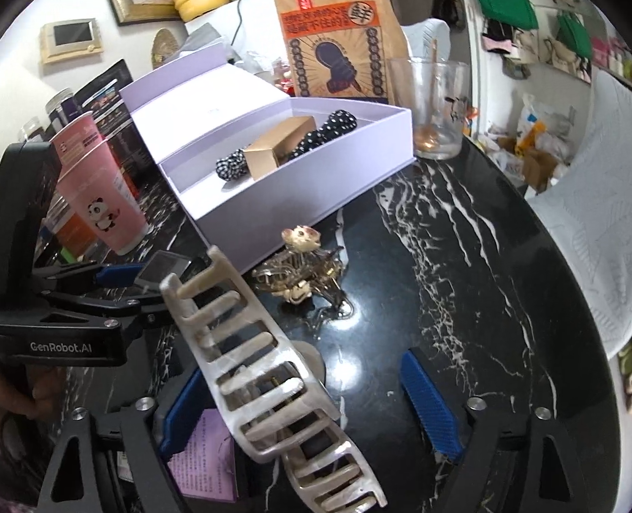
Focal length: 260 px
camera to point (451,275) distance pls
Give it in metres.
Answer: Around 0.150 metres.
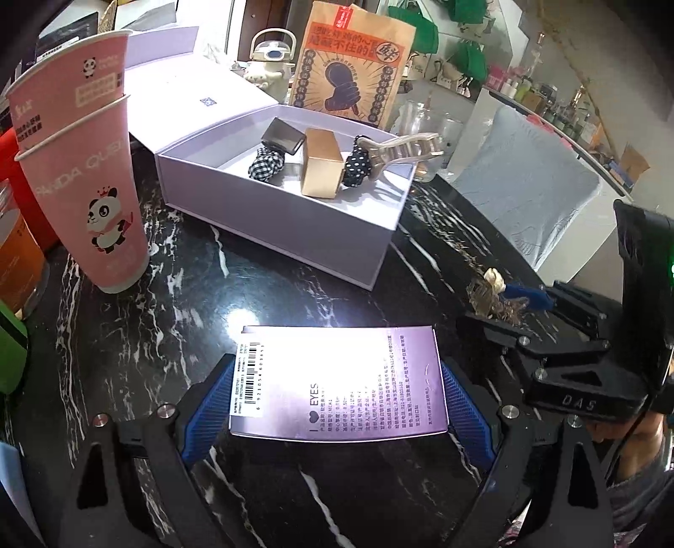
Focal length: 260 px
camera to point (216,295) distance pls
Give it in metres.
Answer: Around 0.168 metres.
